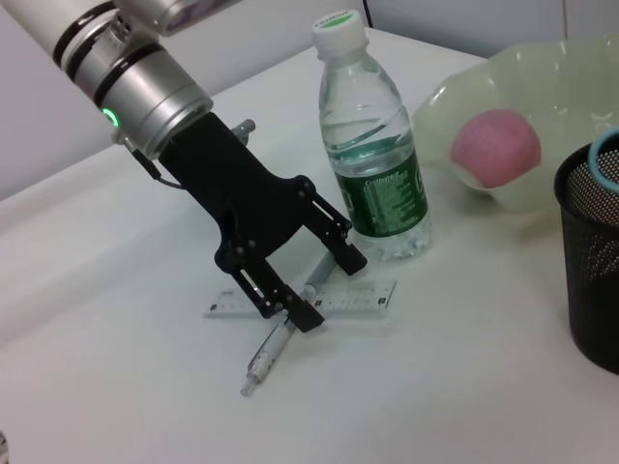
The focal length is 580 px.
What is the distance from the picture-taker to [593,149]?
303 millimetres

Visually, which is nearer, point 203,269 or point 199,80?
point 203,269

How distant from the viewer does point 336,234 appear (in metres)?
0.41

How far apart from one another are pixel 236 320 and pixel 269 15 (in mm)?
539

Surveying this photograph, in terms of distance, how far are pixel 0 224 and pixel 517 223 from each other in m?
0.59

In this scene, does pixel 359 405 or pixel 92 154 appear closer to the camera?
pixel 359 405

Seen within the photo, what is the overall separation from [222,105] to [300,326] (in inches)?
19.36

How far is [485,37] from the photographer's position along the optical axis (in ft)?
2.22

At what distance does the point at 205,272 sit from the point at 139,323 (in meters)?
0.07

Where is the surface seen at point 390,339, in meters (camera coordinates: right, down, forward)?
(0.048, 0.069, 0.381)

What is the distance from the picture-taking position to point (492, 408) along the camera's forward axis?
321 mm

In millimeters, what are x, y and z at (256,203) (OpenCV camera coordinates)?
(-35, -18, 350)

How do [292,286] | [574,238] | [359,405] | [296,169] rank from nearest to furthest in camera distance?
[574,238], [359,405], [292,286], [296,169]

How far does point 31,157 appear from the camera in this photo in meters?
0.77

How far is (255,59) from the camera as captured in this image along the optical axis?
0.85 meters

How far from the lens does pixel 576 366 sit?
12.81 inches

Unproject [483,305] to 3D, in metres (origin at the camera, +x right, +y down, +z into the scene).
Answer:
(0.108, 0.047, 0.380)

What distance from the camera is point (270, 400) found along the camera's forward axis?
37.1 cm

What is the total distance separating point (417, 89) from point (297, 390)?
0.41m

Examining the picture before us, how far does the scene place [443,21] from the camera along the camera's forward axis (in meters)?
0.73

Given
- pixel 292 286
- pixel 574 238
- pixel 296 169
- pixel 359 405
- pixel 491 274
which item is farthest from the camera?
pixel 296 169

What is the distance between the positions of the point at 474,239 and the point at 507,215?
35mm

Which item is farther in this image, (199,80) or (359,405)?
(199,80)
